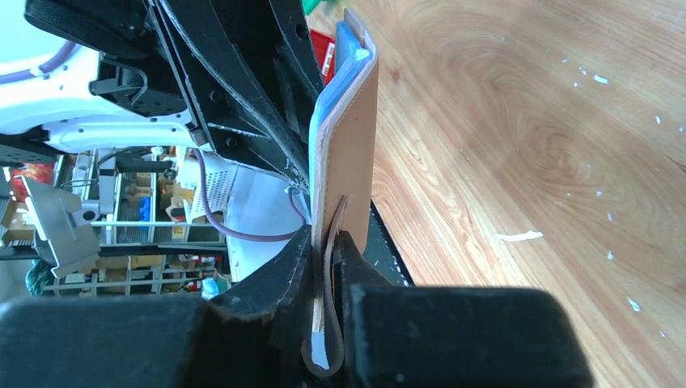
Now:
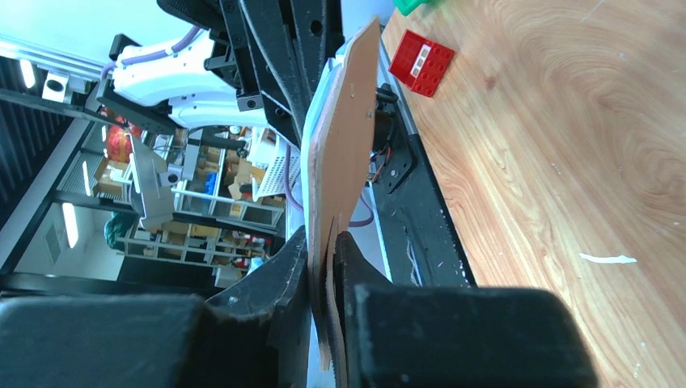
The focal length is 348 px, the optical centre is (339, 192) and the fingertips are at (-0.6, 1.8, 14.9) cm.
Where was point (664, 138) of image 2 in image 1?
[548, 115]
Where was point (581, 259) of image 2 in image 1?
[497, 239]
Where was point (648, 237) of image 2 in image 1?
[549, 210]
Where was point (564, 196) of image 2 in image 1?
[474, 180]
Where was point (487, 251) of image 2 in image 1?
[416, 244]
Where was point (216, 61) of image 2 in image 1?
[105, 85]
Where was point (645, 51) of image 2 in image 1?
[522, 33]
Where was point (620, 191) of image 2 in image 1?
[520, 169]
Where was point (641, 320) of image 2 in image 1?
[553, 290]
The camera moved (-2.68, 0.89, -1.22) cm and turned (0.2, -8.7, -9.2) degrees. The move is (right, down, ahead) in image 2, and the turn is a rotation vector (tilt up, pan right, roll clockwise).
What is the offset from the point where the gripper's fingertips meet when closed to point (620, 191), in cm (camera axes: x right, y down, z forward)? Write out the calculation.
Match in image 1: (520, 169)
Lens distortion: small, but there's too little parallax to triangulate reliably
Depth ≈ 22.8 cm
Right of the camera ≈ 18.7 cm
Down from the camera ≈ -0.1 cm
Offset = (right, down, depth) - fingertips = (18.7, -0.1, 22.8) - (-0.6, 1.8, 14.9) = (19.3, -1.9, 7.9) cm
Between the fingers? no
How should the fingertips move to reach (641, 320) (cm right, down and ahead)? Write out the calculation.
Match in image 1: (553, 290)
Lens distortion: small
With the camera's turn undone = (553, 290) rotated by (-0.2, 8.7, 9.2) degrees = (612, 344)
Disparity in x = 612 - 641 = -29 px
Pixels from centre = 612 - 339 = 273 px
Depth = (focal length · move right - pixels from centre · move ahead) / disparity = (348 · (-2.68) - 273 · (-1.22)) / (-29) = (-932.64 - (-333.06)) / (-29) = -599.58 / (-29) = 20.7 cm
Right of the camera ≈ 18.2 cm
Down from the camera ≈ 7.7 cm
Offset = (right, down, depth) - fingertips = (18.2, 7.7, 20.7) - (-0.6, 1.8, 14.9) = (18.8, 5.9, 5.8) cm
Between the fingers? no
